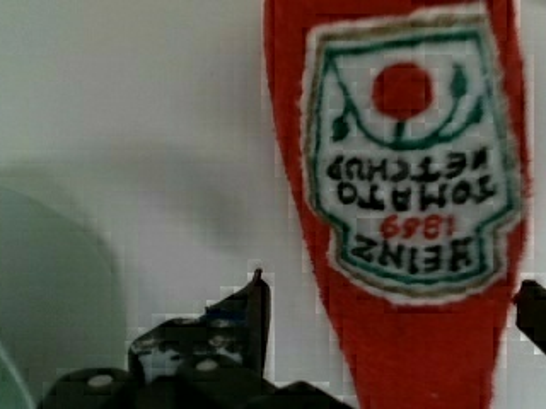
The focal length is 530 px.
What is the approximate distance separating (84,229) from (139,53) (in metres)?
0.071

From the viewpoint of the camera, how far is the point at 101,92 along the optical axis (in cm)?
19.7

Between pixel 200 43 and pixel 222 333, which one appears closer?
pixel 222 333

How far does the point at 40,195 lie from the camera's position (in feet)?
0.674

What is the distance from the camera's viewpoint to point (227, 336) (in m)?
0.117

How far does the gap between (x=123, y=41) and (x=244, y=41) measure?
44 millimetres

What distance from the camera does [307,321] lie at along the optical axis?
20.8cm

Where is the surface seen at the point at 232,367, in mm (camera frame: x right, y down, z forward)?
(-8, 31, 101)

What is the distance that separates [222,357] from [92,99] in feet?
0.422

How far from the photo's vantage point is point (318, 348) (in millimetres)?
208

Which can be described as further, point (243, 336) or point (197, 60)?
point (197, 60)

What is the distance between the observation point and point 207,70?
0.196 m

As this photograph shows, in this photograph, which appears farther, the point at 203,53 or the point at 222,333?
the point at 203,53

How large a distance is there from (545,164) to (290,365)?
121mm

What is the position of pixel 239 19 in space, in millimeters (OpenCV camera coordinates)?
(-12, -69, 195)

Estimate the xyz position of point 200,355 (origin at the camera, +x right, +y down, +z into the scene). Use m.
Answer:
(-0.015, 0.031, 0.107)

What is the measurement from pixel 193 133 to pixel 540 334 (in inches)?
5.24

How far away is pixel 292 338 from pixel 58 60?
13.7 cm

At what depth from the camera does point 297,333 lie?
209 mm

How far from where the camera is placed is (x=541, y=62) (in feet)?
0.592

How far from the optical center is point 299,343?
0.687ft
